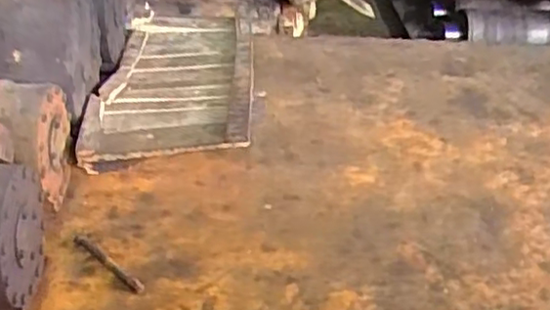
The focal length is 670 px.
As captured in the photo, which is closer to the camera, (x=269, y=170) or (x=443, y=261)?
(x=443, y=261)

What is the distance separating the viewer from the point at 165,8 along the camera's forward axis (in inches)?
82.23

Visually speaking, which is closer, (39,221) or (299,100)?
(39,221)

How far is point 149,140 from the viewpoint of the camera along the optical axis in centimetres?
122.5

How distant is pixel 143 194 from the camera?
51.27 inches

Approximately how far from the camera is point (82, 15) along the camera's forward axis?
130.3 centimetres

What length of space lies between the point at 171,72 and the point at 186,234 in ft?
1.46

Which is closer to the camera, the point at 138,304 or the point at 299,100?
the point at 138,304

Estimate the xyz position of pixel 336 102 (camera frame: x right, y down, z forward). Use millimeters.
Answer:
(143, -123, 1584)

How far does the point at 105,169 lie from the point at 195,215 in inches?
9.03

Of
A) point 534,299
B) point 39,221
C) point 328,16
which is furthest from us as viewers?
point 328,16

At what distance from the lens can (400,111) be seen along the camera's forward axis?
1560 mm

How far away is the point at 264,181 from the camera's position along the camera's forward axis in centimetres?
135.0

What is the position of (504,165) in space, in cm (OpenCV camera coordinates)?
(48.9, 2.4, 146.6)

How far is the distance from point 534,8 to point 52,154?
2.04 metres

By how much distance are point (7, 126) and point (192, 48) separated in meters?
0.61

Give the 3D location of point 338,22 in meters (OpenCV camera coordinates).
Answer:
(0.261, -0.545, 2.809)

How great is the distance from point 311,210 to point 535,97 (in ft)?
2.40

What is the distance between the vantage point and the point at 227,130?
4.069ft

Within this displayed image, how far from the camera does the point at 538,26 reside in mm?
2655

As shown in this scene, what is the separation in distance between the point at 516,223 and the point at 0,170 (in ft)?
3.10

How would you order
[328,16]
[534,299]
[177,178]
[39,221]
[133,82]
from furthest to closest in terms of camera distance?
[328,16]
[133,82]
[177,178]
[534,299]
[39,221]

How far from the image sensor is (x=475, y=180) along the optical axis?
1.40 m
